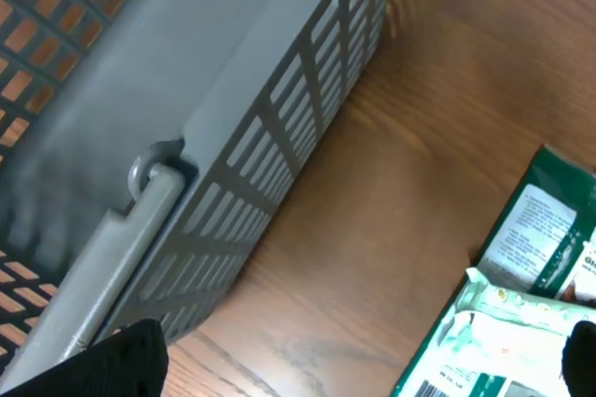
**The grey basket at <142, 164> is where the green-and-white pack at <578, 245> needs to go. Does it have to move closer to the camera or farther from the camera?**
closer

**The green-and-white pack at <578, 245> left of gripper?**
no

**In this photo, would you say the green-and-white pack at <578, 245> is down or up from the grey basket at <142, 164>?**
down

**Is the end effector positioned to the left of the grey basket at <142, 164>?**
no

